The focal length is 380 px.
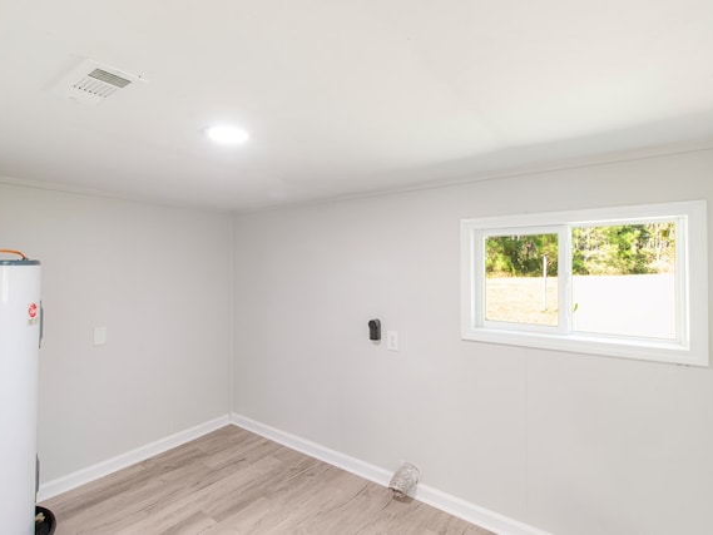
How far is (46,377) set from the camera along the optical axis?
254cm

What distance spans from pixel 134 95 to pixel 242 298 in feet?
8.84

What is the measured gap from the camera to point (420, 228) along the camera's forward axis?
2.62m

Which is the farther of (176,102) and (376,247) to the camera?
(376,247)

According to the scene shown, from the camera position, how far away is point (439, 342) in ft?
8.34

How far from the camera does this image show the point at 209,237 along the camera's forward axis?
363 centimetres

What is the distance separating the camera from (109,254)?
288cm

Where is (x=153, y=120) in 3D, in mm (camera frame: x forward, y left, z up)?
(1443, 777, 561)

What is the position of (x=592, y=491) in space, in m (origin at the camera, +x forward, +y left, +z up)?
(2.02, -1.22, -1.17)

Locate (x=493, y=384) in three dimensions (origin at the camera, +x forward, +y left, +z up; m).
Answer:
(2.33, -0.82, -0.70)

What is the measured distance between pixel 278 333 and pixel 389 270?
130 centimetres

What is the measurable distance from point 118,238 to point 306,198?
150 cm

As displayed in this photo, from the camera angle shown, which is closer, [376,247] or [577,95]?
[577,95]

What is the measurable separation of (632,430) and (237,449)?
2820 mm

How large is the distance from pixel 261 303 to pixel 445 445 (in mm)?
2008

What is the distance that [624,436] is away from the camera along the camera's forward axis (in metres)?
1.95

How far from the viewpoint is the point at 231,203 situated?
325cm

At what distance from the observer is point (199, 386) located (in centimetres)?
353

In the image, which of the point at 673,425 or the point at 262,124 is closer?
the point at 262,124

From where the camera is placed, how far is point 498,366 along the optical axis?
7.61ft

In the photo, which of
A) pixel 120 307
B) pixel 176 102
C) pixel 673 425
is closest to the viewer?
pixel 176 102

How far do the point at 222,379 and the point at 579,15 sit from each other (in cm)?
377

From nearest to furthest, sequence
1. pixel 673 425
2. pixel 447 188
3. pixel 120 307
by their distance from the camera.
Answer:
1. pixel 673 425
2. pixel 447 188
3. pixel 120 307
